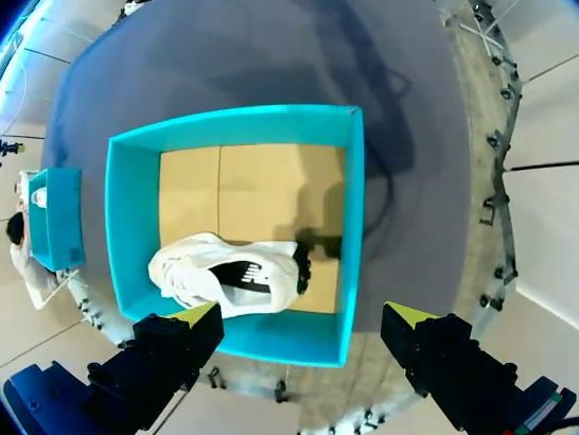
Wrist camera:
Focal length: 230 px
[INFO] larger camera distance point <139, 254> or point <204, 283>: point <139, 254>
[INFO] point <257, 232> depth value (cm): 37.1
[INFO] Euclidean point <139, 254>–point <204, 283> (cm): 18.2
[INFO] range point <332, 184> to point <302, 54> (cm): 25.3
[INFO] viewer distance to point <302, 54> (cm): 33.4
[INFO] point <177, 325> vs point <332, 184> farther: point <332, 184>
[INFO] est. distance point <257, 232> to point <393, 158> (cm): 25.7
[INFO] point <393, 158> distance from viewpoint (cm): 32.6
